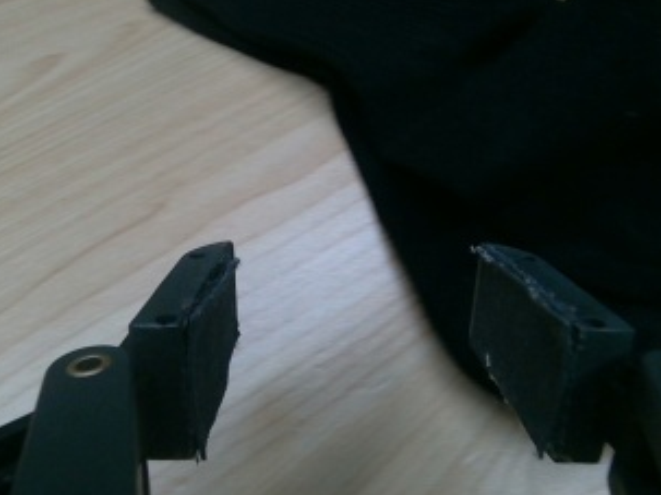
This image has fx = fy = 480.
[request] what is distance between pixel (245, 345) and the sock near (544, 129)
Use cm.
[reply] Around 11.2 cm.
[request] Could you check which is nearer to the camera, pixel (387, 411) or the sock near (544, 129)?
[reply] Pixel (387, 411).
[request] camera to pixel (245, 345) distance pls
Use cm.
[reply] Around 12.8 cm.
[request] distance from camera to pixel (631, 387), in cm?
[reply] Around 6.6 cm.
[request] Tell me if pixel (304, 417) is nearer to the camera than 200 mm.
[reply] Yes.
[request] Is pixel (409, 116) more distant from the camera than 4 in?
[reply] Yes.
